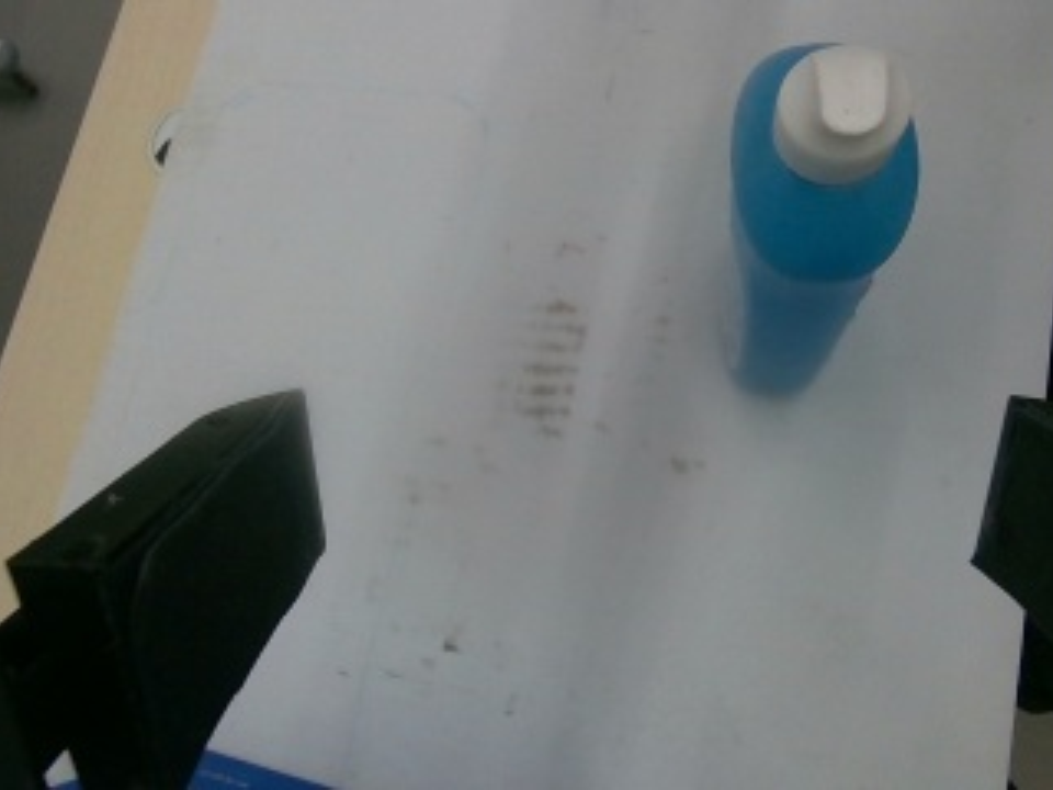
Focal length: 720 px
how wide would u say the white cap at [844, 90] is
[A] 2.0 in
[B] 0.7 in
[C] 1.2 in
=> C
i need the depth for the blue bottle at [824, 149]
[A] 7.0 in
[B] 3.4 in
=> A
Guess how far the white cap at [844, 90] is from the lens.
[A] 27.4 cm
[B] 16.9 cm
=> B
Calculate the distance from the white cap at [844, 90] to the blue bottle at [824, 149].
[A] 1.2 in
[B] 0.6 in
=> B
